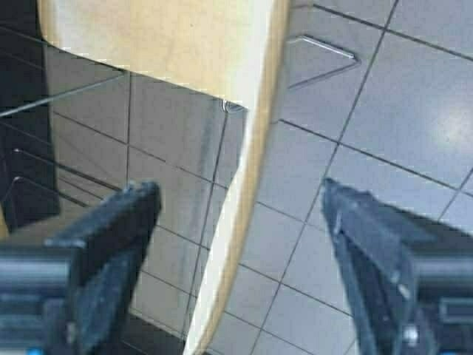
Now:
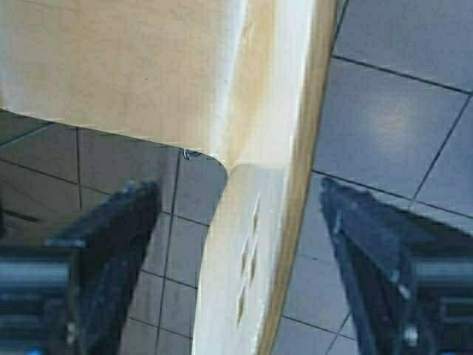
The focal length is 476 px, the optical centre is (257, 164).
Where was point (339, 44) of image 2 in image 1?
[395, 17]
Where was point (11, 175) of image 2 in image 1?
[66, 129]
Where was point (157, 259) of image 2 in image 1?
[194, 226]
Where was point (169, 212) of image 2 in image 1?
[210, 180]
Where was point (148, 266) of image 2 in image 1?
[184, 232]
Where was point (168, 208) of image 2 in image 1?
[209, 175]
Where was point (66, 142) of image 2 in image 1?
[119, 100]
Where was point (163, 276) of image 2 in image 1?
[199, 244]
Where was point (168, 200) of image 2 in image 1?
[210, 165]
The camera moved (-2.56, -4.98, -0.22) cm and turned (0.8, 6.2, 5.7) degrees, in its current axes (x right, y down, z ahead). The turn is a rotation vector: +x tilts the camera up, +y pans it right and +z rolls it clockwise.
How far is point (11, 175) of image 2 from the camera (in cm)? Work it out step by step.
Same point in image 1: (66, 129)
Lens distortion: small
Without the rotation = (66, 129) rotated by (-0.8, -6.2, -5.7) degrees = (1, 157)
Disparity in y = 157 − 175 = -18 px
Pixels from centre = 157 − 164 = -7 px
Depth = (focal length × move down − pixels from centre × move ahead) ÷ disparity = (476 × (-4.98) − (-7) × (-0.22)) ÷ (-18) = (-2370.48 − 1.54) ÷ (-18) = -2372.02 ÷ (-18) = 131.8 cm
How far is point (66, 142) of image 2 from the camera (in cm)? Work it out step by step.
Same point in image 1: (119, 100)
Lens distortion: small
Without the rotation = (119, 100) rotated by (-0.8, -6.2, -5.7) degrees = (56, 122)
Disparity in y = 122 − 142 = -20 px
Pixels from centre = 122 − 164 = -42 px
Depth = (focal length × move down − pixels from centre × move ahead) ÷ disparity = (476 × (-4.98) − (-42) × (-0.22)) ÷ (-20) = (-2370.48 − 9.24) ÷ (-20) = -2379.72 ÷ (-20) = 119.0 cm
